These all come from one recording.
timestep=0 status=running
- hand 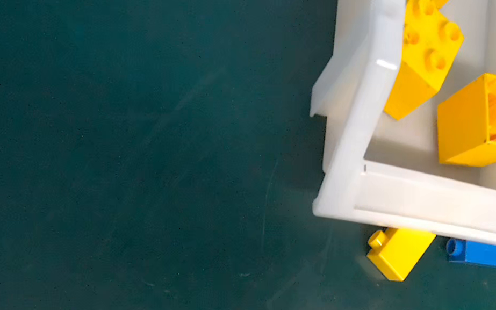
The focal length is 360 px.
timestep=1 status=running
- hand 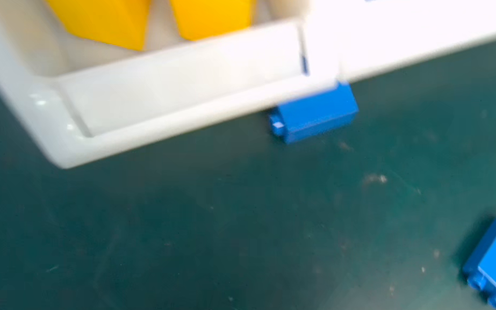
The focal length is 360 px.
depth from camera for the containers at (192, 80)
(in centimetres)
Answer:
15.8 centimetres.
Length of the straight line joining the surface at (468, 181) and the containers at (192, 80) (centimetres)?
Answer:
14.9 centimetres.
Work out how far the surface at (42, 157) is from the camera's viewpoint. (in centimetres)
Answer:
19.2 centimetres.
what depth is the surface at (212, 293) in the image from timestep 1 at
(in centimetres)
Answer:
17.1 centimetres.
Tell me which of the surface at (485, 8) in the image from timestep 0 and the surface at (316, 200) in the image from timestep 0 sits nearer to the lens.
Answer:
The surface at (316, 200) in the image from timestep 0.
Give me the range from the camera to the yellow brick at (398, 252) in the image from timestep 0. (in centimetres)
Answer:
16.4 centimetres.
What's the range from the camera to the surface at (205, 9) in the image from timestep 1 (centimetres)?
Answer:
17.7 centimetres.
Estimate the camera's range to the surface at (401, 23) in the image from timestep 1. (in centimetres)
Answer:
16.5 centimetres.
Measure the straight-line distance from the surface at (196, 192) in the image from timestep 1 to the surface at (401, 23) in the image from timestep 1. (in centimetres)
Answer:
11.9 centimetres.
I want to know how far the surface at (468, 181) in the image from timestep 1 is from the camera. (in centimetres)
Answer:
18.3 centimetres.
